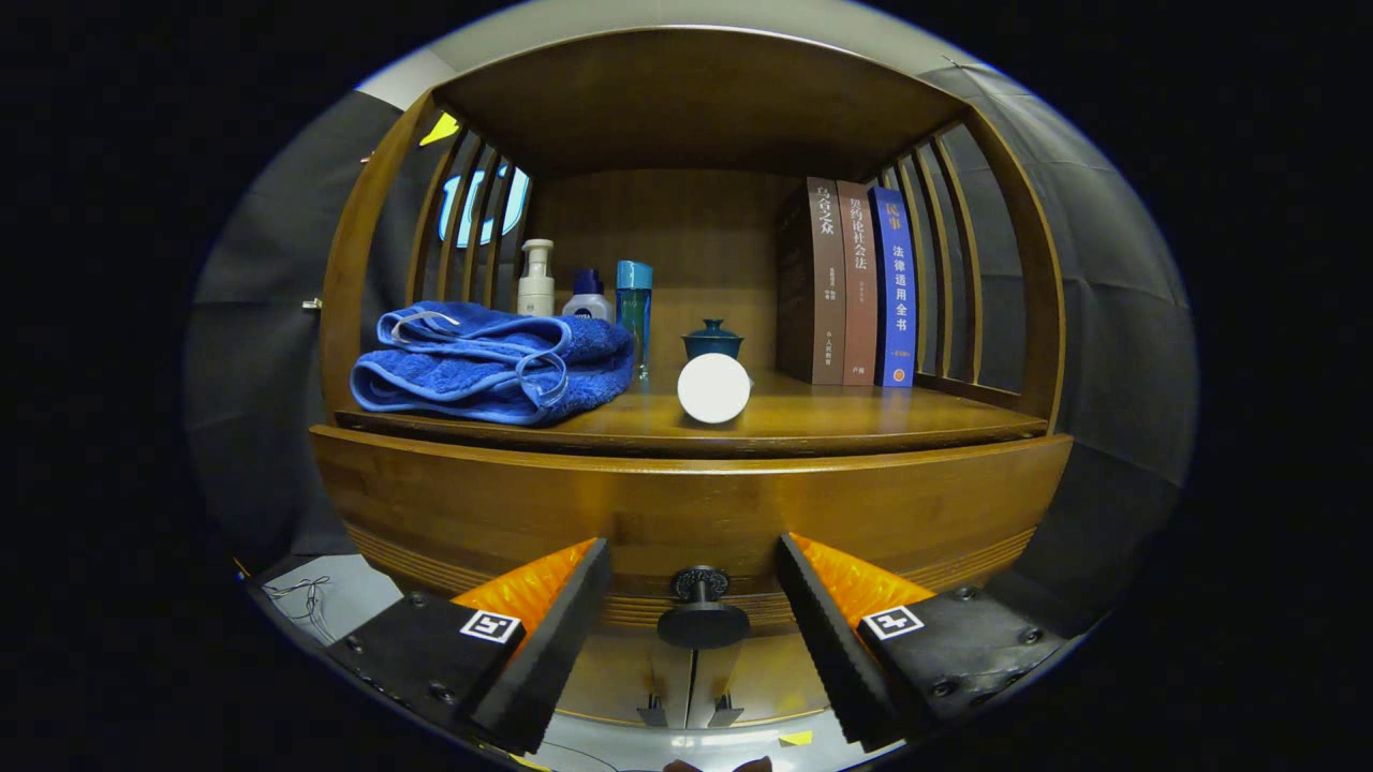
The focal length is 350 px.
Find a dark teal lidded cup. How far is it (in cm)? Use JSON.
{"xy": [712, 340], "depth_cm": 37.1}
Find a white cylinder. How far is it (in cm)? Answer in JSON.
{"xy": [712, 388], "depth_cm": 17.7}
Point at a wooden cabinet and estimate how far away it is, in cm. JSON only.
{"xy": [687, 504], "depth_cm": 13.0}
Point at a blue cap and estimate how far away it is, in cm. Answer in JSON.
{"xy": [588, 279], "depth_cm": 36.5}
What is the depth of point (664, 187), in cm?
43.6
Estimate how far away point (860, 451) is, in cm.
15.4
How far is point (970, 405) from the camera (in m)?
0.223
